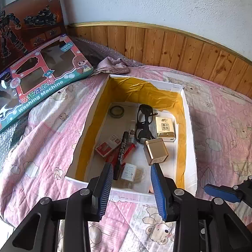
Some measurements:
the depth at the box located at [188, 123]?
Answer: 280 millimetres
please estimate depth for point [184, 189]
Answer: 227 millimetres
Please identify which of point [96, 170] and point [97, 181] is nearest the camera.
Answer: Point [97, 181]
